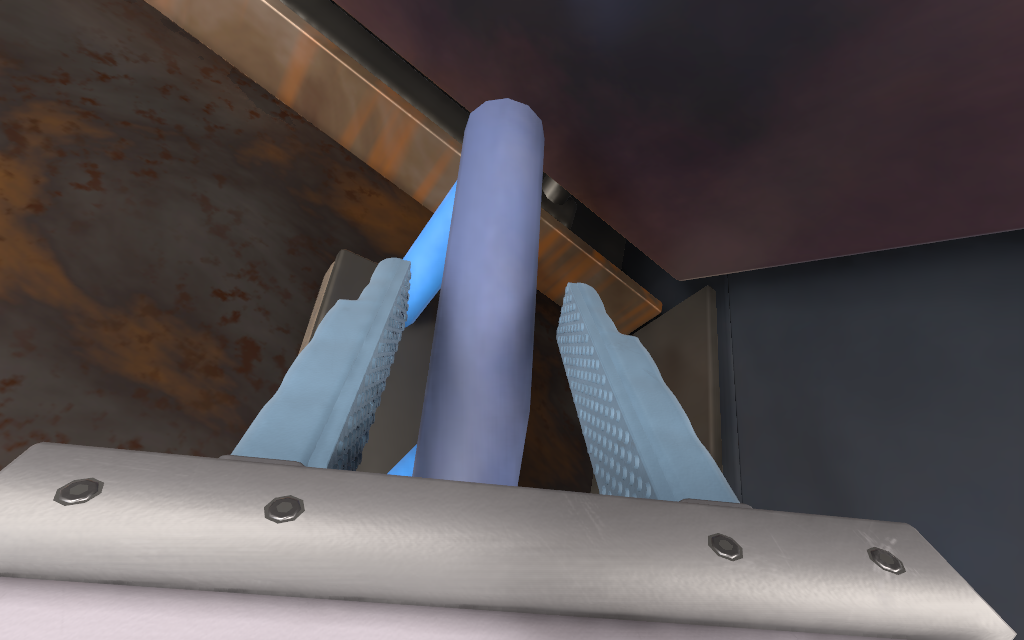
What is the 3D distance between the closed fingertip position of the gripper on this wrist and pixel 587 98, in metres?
0.132

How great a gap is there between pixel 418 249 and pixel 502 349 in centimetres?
12.5

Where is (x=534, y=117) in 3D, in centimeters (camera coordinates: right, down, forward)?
(1.1, -9.7, 25.9)

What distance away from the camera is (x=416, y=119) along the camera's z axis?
385 mm

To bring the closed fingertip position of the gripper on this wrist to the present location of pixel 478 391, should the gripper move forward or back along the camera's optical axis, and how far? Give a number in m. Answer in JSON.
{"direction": "back", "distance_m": 0.041}

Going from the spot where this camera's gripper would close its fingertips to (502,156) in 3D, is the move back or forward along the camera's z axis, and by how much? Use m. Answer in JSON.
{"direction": "forward", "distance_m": 0.023}

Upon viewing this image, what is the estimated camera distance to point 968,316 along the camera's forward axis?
0.248 metres

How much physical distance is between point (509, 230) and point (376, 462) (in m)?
0.137

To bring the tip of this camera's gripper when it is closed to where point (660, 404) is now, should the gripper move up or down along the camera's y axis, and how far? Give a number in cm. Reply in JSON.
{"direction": "down", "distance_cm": 2.8}

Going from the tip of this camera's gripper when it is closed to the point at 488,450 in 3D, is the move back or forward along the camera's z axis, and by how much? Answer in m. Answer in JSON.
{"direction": "back", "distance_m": 0.048}

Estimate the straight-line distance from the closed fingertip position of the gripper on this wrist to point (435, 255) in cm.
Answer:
8.2

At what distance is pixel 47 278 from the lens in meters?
0.254

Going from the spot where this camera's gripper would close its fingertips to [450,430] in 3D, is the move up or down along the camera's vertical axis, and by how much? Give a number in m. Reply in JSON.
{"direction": "down", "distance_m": 0.040}

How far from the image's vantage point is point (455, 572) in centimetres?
6.4

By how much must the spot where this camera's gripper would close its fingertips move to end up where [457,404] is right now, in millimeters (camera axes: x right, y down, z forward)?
(-7, 33, -42)

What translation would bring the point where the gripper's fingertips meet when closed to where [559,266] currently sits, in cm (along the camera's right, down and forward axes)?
(4.9, -3.6, 23.4)

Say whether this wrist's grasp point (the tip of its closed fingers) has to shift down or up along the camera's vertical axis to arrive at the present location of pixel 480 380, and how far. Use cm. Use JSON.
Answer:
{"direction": "down", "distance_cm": 2.6}

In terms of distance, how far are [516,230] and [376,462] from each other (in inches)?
5.44

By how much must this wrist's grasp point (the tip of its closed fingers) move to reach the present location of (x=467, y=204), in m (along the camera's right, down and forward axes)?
(-0.008, -0.039, 0.011)

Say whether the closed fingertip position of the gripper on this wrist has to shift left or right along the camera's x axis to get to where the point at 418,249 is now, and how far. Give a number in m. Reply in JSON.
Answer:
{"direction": "left", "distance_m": 0.039}
